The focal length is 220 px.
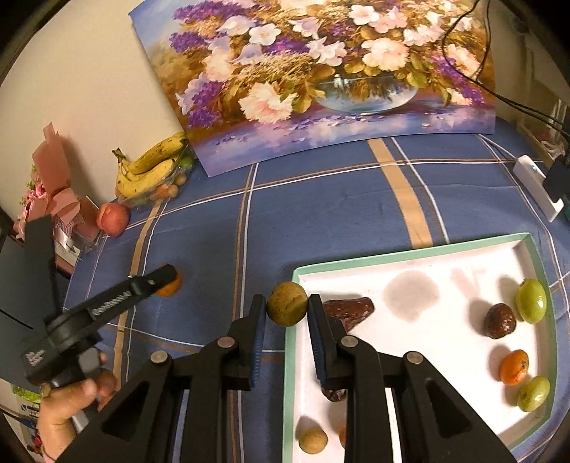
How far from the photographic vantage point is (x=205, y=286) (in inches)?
10.27

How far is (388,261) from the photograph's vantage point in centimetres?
18.8

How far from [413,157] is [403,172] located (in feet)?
0.14

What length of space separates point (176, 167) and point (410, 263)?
41.2 centimetres

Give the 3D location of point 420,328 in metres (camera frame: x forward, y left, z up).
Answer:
(0.163, -0.126, -0.078)

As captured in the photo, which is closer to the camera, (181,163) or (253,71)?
(253,71)

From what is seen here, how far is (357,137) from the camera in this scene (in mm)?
311

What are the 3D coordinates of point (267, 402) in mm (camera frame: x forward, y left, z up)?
(171, 16, -152)

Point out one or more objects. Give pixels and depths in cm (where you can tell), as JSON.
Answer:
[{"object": "flower painting", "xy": [321, 78], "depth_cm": 24.8}, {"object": "tan ball", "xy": [312, 440]}, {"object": "white tray", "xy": [410, 256], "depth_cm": 18.2}, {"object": "white charger", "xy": [538, 187]}, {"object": "round tan-green fruit", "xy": [287, 308], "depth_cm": 11.5}]

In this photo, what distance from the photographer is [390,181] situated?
0.25 m

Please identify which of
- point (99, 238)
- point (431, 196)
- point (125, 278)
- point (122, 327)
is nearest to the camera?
point (431, 196)

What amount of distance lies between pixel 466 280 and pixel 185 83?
0.46m

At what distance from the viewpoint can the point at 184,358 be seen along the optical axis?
0.07 m

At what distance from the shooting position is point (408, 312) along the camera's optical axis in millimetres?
175

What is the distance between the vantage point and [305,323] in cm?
20.2

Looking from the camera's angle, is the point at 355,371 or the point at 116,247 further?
the point at 116,247

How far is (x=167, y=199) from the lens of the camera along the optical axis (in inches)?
15.91

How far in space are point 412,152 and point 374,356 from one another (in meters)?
0.32
